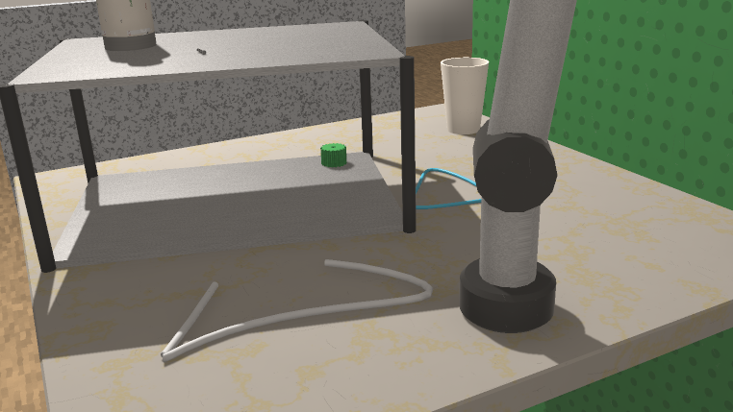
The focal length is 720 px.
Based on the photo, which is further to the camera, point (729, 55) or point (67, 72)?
point (729, 55)

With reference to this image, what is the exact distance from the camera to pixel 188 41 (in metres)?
0.829

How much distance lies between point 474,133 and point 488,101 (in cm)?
18.3

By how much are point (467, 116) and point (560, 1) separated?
0.578 m

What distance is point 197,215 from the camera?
80.9 cm

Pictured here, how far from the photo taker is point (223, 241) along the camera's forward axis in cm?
74.3

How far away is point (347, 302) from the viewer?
63.5 centimetres

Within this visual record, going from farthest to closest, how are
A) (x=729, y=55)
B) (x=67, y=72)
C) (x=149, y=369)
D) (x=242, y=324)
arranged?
(x=729, y=55)
(x=67, y=72)
(x=242, y=324)
(x=149, y=369)

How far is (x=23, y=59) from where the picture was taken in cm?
109.6

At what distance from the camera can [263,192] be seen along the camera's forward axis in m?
0.868

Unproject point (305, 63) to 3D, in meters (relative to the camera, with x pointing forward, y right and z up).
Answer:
(0.687, -0.058, 0.136)

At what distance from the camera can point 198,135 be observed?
125.8cm

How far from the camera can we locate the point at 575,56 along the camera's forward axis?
40.59 inches

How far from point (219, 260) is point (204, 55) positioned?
21.4 centimetres

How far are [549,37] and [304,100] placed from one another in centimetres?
86.4

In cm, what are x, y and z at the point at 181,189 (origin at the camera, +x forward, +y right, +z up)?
(88.7, -22.8, 2.0)

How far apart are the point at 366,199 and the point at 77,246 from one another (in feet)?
1.037

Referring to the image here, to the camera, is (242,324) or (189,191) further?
(189,191)

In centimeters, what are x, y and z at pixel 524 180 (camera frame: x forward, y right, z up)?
(53.1, 11.7, 1.9)

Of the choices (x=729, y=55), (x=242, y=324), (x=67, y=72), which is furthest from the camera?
(x=729, y=55)

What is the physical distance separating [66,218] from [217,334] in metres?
0.350

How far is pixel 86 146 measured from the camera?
0.924 meters

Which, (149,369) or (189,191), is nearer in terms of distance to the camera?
(149,369)
